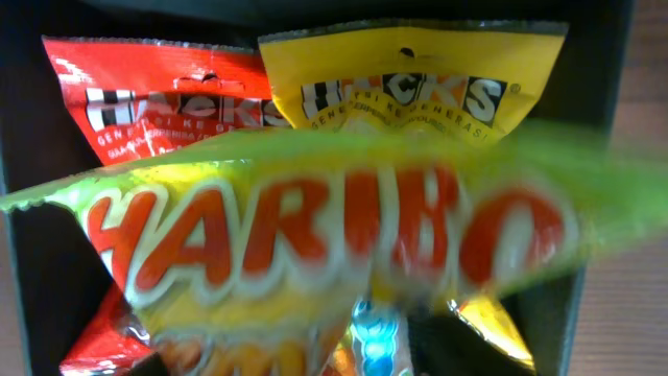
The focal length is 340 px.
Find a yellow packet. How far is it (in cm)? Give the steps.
Location: (404, 76)
Edges: (269, 80), (544, 83)
Size in the image = sqrt((544 - 269)**2 + (83 - 80)**2) = 275 px
Actual size ~ 11.0 cm
Distance = focal length * actual size / size in the image = 340 * 11.0 / 275 = 13.6 cm
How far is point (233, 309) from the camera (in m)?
0.07
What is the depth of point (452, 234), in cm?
7.2
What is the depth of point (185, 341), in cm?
6.2
